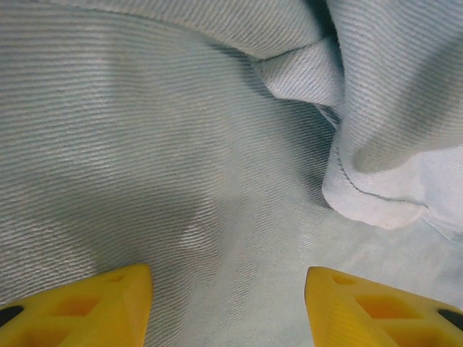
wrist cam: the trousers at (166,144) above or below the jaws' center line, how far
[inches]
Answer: up by 1.6 inches
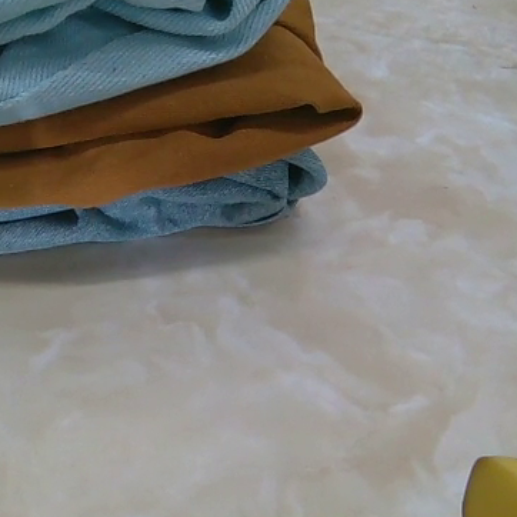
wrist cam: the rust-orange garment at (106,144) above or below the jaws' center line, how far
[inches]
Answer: up by 1.4 inches
